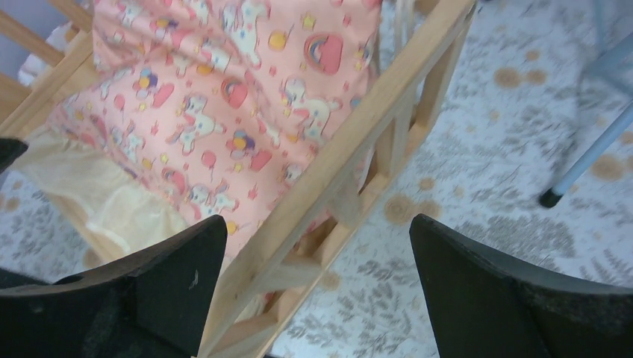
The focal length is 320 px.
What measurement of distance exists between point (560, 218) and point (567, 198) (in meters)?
0.029

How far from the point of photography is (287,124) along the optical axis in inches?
11.23

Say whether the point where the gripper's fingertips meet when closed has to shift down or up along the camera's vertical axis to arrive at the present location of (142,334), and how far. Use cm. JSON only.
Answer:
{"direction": "down", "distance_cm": 2.0}

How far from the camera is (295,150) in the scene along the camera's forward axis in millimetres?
356

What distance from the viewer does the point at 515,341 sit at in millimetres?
71

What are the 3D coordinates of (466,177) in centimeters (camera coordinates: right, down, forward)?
(21.0, -0.8, 46.1)

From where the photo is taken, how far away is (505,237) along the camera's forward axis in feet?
1.413

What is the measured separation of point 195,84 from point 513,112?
440mm

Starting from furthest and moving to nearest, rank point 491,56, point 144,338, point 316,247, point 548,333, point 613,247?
1. point 491,56
2. point 613,247
3. point 316,247
4. point 144,338
5. point 548,333

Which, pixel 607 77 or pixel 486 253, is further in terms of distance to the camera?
pixel 607 77

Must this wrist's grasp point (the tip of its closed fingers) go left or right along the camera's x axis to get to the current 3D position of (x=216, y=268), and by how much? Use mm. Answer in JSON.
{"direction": "left", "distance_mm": 43}

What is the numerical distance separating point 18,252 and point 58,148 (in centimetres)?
26.2

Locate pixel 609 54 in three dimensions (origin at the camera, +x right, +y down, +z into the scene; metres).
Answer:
(0.380, -0.168, 0.419)

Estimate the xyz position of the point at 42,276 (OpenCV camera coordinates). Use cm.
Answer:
(-47.0, 15.9, 54.1)

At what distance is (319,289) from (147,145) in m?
0.287

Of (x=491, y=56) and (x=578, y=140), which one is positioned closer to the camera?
(x=578, y=140)

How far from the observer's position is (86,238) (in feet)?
1.413

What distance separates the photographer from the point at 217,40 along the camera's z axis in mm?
311

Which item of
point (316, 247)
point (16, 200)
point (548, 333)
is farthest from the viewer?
point (16, 200)

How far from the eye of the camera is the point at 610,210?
1.368 ft

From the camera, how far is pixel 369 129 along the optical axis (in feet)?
0.565

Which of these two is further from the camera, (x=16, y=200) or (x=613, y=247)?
(x=16, y=200)

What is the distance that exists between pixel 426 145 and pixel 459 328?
41.4 cm

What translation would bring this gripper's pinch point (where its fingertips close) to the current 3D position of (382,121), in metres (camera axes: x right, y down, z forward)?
(0.036, -0.052, 0.030)

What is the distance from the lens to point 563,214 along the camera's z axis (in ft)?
1.396

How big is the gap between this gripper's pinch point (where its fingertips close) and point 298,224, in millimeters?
21

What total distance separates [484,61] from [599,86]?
160mm
